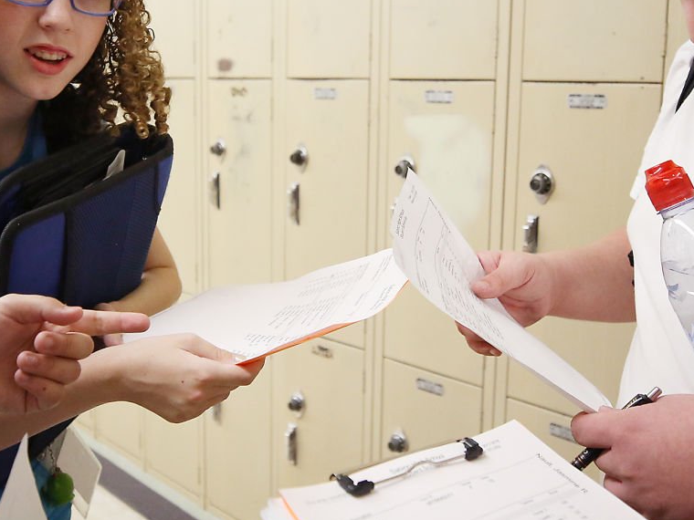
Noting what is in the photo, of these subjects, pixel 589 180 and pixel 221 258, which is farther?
pixel 221 258

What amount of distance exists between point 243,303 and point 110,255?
243 mm

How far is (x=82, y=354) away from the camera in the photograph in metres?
0.89

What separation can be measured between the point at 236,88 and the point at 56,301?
6.21 feet

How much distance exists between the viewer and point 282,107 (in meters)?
2.45

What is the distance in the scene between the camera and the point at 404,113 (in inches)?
83.2

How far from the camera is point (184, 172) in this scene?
2891 millimetres

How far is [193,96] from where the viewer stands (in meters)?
2.80

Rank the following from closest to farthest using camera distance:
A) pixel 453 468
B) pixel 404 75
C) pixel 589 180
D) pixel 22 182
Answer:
pixel 453 468
pixel 22 182
pixel 589 180
pixel 404 75

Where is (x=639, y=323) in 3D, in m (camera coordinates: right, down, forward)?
(0.41, 0.09, 1.02)

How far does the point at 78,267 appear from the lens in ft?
3.69

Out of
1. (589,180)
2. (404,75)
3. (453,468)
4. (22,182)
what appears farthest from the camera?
(404,75)

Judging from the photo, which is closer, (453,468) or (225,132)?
(453,468)

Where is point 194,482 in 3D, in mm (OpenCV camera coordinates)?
(-583, 855, 2977)

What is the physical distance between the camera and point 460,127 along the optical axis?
78.6 inches

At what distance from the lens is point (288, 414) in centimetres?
261

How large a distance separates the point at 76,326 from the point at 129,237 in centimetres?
37

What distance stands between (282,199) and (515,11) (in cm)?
103

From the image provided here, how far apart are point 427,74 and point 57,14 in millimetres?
1147

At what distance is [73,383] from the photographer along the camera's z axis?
3.29 ft

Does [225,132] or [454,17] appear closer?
[454,17]

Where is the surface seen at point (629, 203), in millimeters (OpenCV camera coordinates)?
(678, -137, 1713)

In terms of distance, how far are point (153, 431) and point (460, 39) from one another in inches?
81.0
